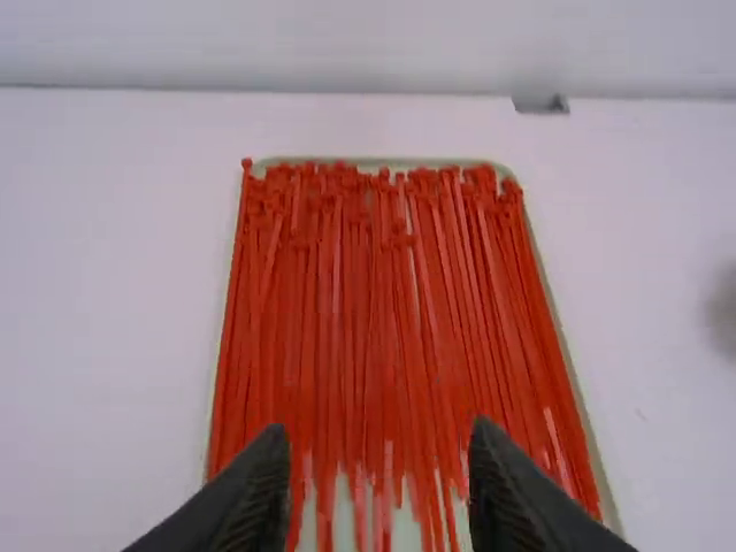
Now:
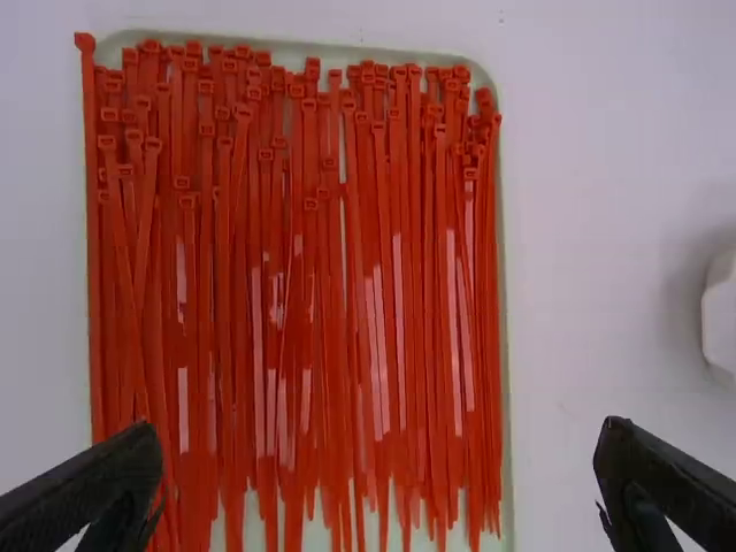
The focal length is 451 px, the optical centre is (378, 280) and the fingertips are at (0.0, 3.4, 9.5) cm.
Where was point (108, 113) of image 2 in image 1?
[255, 196]
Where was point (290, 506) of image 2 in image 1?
[378, 493]
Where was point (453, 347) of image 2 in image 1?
[516, 350]
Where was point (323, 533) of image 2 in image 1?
[412, 526]
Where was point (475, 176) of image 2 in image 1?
[509, 223]
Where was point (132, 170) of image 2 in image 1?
[266, 225]
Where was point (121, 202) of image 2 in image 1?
[256, 244]
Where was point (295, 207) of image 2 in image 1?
[375, 249]
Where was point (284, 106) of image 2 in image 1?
[366, 194]
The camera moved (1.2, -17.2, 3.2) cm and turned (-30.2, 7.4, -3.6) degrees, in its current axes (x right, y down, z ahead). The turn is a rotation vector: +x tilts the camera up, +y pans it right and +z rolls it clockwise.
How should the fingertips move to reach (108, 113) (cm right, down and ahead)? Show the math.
In image 1: (255, 196)
Lens distortion: small
Corrected for the turn = (255, 196) rotated by (30.2, -7.4, 3.6) degrees = (155, -138)
Parallax in y = -138 - 113 = -251 px
Pixels from centre = -138 - 280 = -418 px
Depth = (focal length * move down - pixels from centre * move ahead) / parallax = (451 * (-17.2) - (-418) * 3.2) / (-251) = (-7757.2 - (-1337.6)) / (-251) = -6419.6 / (-251) = 25.6 cm
Right of the camera ~ -15.5 cm
Down from the camera ~ -9.6 cm
Offset = (right, down, depth) - fingertips = (-15.5, -9.6, 25.6) - (0.0, 3.4, 9.5) = (-15.5, -13.0, 16.1) cm
Between the fingers? no
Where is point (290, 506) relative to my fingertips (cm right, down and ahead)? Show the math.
In image 1: (378, 493)
Lens distortion: small
Corrected for the turn = (378, 493) rotated by (30.2, -7.4, 3.6) degrees = (316, 240)
Parallax in y = 240 - 506 = -266 px
Pixels from centre = 240 - 280 = -40 px
Depth = (focal length * move down - pixels from centre * move ahead) / parallax = (451 * (-17.2) - (-40) * 3.2) / (-266) = (-7757.2 - (-128)) / (-266) = -7629.2 / (-266) = 28.7 cm
Right of the camera ~ -5.6 cm
Down from the camera ~ 14.6 cm
Offset = (right, down, depth) - fingertips = (-5.6, 14.6, 28.7) - (0.0, 3.4, 9.5) = (-5.6, 11.2, 19.2) cm
Between the fingers? no
